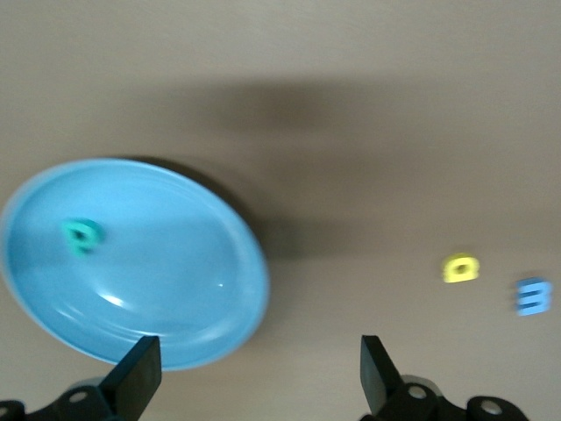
A vertical line starts at the photo's centre and slides sideways. To reach a side edge without ever crossing the blue plate at 131,264, which way should it slide, left or right? right
Sliding the camera sideways to centre the blue plate at 131,264, which way should it move, right or left? left
